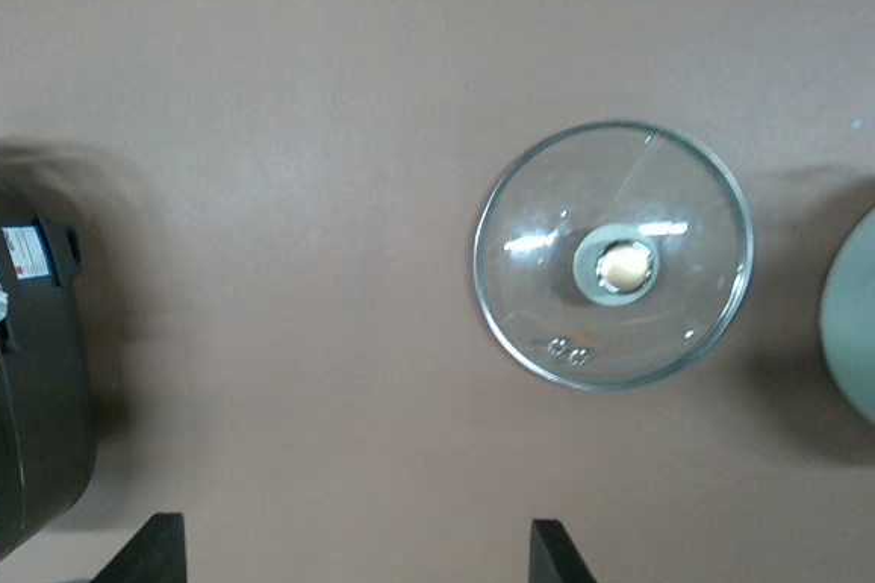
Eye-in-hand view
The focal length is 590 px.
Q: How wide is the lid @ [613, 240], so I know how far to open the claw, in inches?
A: 9.5 in
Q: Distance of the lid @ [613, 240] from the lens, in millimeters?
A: 483 mm
